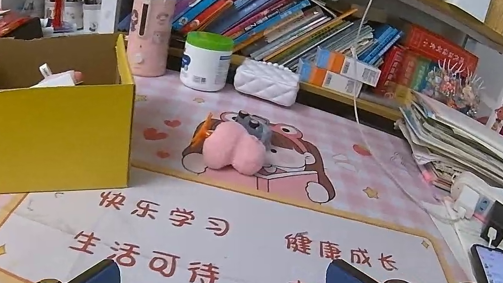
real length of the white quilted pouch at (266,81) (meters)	0.12
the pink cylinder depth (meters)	0.55
